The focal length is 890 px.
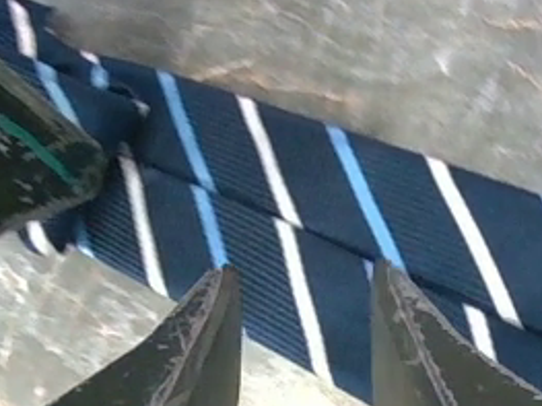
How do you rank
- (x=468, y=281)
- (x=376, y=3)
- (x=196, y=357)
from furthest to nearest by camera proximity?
(x=376, y=3) → (x=468, y=281) → (x=196, y=357)

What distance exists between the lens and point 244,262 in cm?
20.9

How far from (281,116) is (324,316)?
1.93 inches

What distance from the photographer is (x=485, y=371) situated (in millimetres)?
98

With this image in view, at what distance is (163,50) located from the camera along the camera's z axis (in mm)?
234

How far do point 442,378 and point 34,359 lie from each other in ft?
0.530

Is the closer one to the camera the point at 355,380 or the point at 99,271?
the point at 355,380

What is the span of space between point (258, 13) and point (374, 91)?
39 mm

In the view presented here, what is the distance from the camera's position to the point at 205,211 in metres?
0.216

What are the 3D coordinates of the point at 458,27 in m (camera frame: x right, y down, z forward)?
(0.043, -0.040, 0.202)

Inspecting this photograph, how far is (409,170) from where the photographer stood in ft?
0.647

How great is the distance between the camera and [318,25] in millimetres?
217

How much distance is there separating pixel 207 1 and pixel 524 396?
6.43 inches

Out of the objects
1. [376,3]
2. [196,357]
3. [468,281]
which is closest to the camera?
[196,357]

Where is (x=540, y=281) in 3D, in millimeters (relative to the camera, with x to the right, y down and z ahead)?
(56, 16, 182)

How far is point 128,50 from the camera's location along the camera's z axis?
0.784ft

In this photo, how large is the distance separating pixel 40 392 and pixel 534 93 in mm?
143

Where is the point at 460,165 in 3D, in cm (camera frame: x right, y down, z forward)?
(4.2, -0.8, 19.7)

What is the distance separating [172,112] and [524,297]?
0.322 ft

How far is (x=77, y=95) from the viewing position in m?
0.217

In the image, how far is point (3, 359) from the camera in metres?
0.239

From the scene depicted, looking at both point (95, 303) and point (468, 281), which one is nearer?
point (468, 281)

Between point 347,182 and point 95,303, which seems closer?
point 347,182
